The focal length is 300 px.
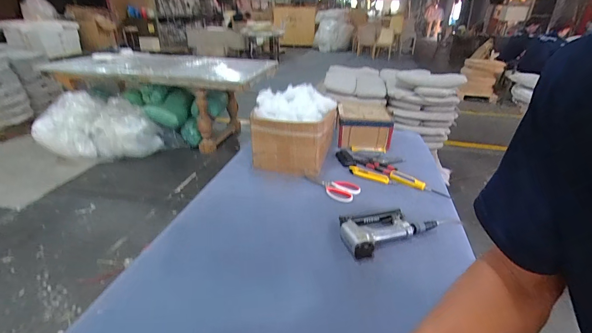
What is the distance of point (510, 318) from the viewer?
31.3cm

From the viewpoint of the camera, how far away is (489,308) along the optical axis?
318mm

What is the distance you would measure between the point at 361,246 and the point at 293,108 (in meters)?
0.572

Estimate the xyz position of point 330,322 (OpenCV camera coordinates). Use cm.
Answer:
(7.6, 34.3, 64.8)

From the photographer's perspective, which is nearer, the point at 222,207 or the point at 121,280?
the point at 121,280

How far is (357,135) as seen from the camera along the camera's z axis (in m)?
1.187

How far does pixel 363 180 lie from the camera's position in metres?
0.989

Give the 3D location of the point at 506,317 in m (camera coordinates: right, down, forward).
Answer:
(0.224, 0.160, 0.314)

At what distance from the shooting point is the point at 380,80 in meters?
2.319

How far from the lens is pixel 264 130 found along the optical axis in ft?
3.249

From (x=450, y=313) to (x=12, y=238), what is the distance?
7.860 feet

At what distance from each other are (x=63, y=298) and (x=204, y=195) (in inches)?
44.50

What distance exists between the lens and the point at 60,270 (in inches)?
63.51

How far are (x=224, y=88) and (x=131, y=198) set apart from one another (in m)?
1.161

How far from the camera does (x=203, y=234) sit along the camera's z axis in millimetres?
782

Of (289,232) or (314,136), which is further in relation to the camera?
(314,136)

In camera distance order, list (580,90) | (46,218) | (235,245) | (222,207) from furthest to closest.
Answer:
(46,218)
(222,207)
(235,245)
(580,90)

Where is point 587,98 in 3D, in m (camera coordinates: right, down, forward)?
(0.285, -0.067, 0.290)

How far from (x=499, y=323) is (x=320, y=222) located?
0.542m

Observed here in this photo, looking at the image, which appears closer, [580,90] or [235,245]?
[580,90]

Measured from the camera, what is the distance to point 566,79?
28.9 centimetres

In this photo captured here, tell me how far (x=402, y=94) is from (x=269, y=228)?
1562 mm

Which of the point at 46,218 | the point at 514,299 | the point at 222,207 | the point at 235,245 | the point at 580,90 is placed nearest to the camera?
the point at 580,90
